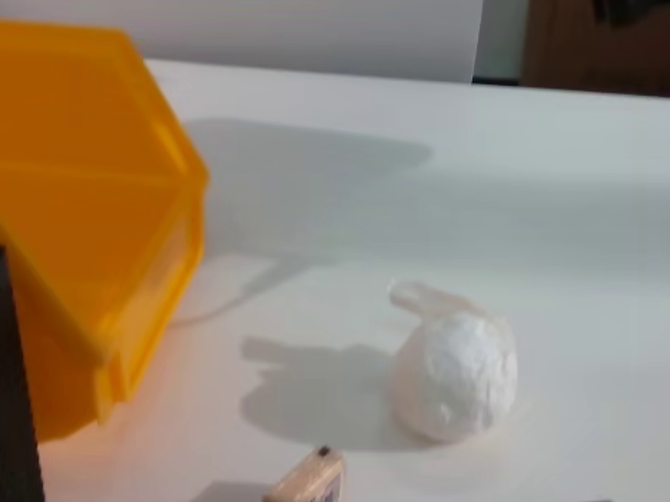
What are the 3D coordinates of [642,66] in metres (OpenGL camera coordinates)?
(0.846, 0.508, -2.473)

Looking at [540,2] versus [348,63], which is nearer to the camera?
[348,63]

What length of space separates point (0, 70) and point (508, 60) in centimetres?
254.2

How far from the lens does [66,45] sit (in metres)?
0.36

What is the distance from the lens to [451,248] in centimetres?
46.7

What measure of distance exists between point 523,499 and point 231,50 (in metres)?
0.51

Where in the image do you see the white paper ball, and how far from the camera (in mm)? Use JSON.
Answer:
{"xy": [454, 375], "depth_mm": 323}

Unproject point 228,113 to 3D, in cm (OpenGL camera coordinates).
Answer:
(-7.5, 9.6, -61.5)

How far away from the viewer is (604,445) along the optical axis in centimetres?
34.2

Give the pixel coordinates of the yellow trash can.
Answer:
[27,230]

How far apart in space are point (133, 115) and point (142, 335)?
4.00 inches

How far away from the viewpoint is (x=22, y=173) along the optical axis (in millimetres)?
388

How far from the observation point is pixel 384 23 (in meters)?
0.71

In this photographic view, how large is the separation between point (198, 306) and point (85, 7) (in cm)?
41.4

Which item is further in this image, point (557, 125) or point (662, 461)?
point (557, 125)

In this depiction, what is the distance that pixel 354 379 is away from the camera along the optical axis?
14.51 inches

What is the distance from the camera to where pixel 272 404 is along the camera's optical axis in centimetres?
35.2

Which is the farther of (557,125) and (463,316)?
(557,125)

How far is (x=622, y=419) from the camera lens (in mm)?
356
